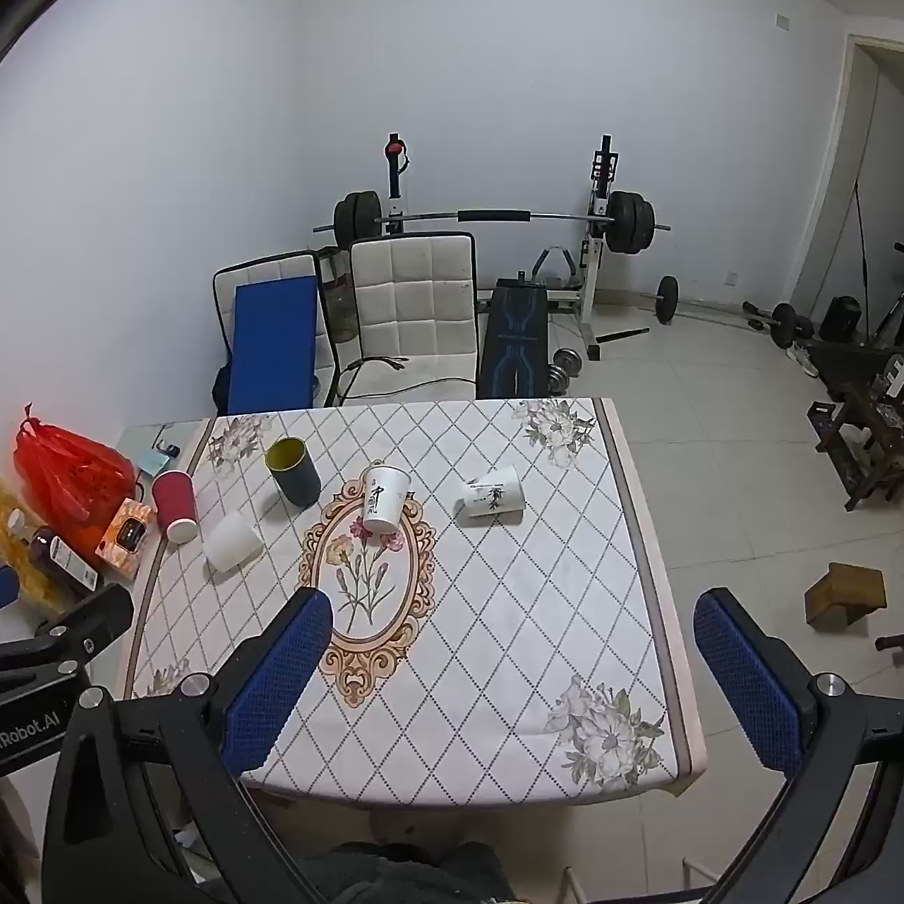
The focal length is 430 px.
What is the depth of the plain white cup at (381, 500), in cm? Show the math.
True span: about 11.1 cm
Edge pixels: (373, 533), (390, 467)
Apparent span = sqrt((390 - 373)^2 + (533 - 467)^2) = 68 px
Distance from the camera = focal length * true span / apparent span = 430 * 11.1 / 68 = 70.2 cm
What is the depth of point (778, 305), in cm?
249.9
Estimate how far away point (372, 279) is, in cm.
132.3
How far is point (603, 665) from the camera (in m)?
0.562
